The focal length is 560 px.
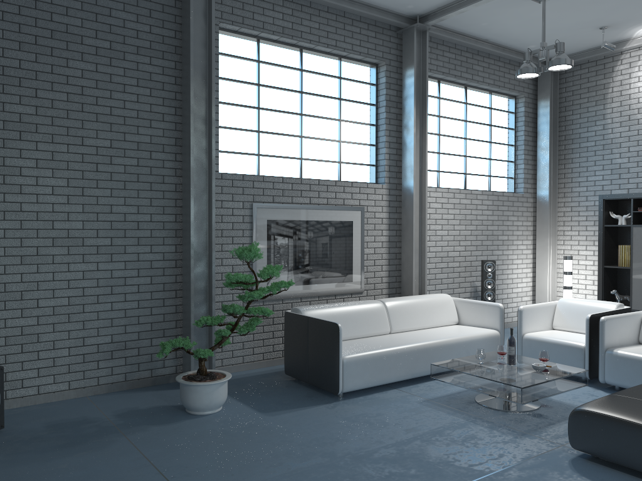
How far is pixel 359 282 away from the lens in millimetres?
6547

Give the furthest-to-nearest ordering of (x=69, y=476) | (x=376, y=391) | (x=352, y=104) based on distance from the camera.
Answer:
(x=352, y=104) → (x=376, y=391) → (x=69, y=476)

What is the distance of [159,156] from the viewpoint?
5149mm

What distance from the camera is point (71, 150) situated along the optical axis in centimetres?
471

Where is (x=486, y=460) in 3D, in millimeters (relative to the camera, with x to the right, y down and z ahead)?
(1038, 1381, 3494)

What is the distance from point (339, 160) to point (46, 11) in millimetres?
3337

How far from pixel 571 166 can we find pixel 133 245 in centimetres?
645

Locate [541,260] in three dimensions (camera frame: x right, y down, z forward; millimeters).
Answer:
(3317, 307, 8369)

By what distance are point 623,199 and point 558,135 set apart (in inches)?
63.6

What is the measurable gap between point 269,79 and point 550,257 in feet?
16.8

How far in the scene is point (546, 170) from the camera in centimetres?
829

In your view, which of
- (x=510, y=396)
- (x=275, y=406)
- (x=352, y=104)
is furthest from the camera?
(x=352, y=104)

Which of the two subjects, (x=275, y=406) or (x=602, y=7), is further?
(x=602, y=7)

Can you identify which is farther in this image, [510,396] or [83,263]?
[83,263]

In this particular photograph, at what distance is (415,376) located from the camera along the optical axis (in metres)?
5.20

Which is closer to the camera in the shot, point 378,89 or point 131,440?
point 131,440

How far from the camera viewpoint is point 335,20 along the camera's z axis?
6301mm

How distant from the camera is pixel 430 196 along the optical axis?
23.7 ft

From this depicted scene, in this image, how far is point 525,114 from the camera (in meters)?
8.39

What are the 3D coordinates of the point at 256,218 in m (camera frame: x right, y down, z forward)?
(-0.66, -0.22, 5.73)

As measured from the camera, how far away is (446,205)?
7.41m

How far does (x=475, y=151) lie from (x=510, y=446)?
17.0 ft

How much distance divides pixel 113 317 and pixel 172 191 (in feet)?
4.15
